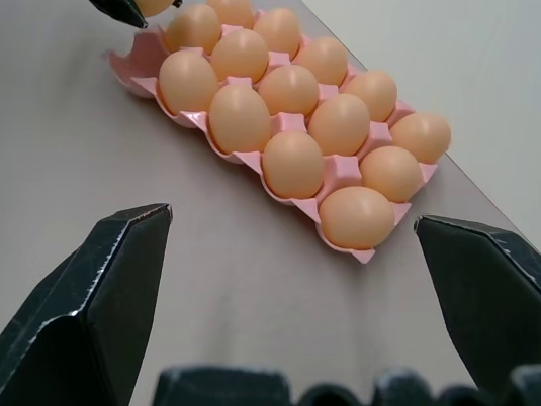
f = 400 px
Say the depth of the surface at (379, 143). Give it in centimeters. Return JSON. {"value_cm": 28.5}
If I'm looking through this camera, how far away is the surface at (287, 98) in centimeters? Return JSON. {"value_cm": 27.2}
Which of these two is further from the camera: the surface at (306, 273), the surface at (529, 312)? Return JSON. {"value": "surface at (306, 273)"}
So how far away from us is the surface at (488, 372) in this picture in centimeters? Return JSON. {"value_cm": 7.4}
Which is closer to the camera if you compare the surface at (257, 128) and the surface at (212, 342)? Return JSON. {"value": "surface at (212, 342)"}
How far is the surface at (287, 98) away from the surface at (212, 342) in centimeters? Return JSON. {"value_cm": 16.3}
